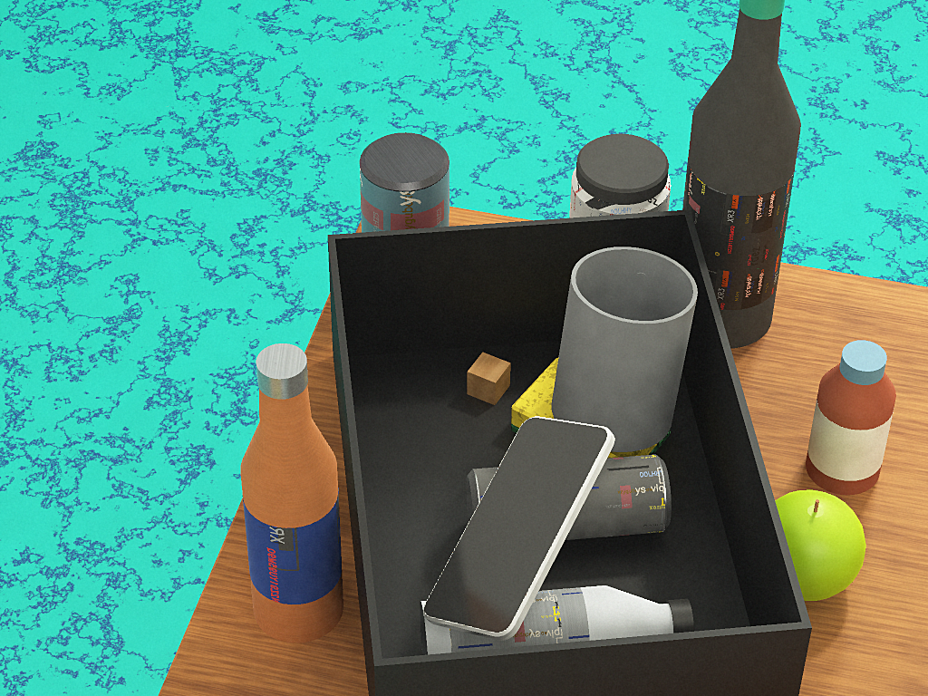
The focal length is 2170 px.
The estimated distance from the phone located at x=518, y=527 to the bottle located at x=851, y=421 is 26 cm.
Measured in 3D, the distance from the block located at x=488, y=378 to the spot at x=720, y=690 is 34 cm.
In this image, the depth of the phone located at x=518, y=527 is roughly 136 cm.
In this image, the spot at x=211, y=551 is behind the block located at x=488, y=378 by roughly 103 cm.
Weighing the spot at x=800, y=0 against the spot at x=720, y=690 for camera distance, the nearer is the spot at x=720, y=690.
From where the picture was taken, the bottle located at x=851, y=421 is about 147 cm away.
